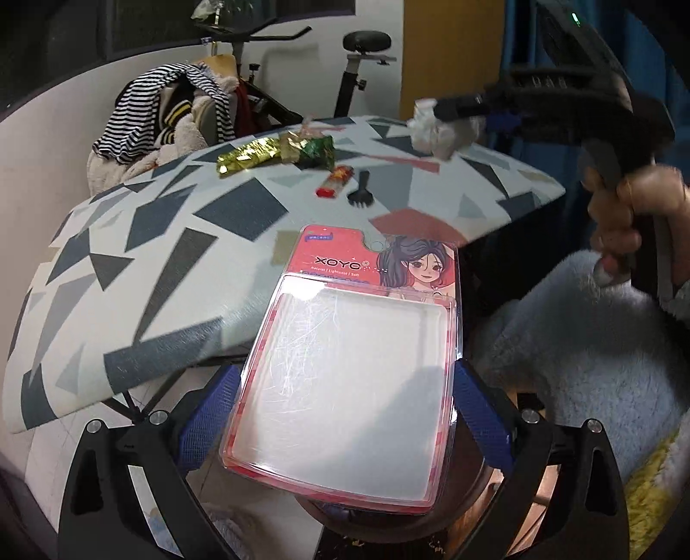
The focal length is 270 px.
I need to know if pixel (x=404, y=161) is closer than 20 cm to the camera. Write 1 for yes and 0 for no.
0
Pixel (x=289, y=428) to pixel (x=187, y=284), how far, in centimetres? Digits only.
16.4
Which is farther from the spot the photo was taken from, pixel (x=248, y=425) or pixel (x=134, y=248)?
pixel (x=134, y=248)
Compared to pixel (x=131, y=270), how much farther from the lens is pixel (x=457, y=203), in centimetres? Digits only.
6.7
What's the z-distance of pixel (x=187, y=284) from the camera, in centimetres? Digits only.
20.3
Can you estimate how far pixel (x=457, y=203) is from pixel (x=248, y=425), in centimetres? Digits only.
30.4
I'd like the distance from the camera to pixel (x=289, y=428). Give it in centimetres. Digits only.
10.3
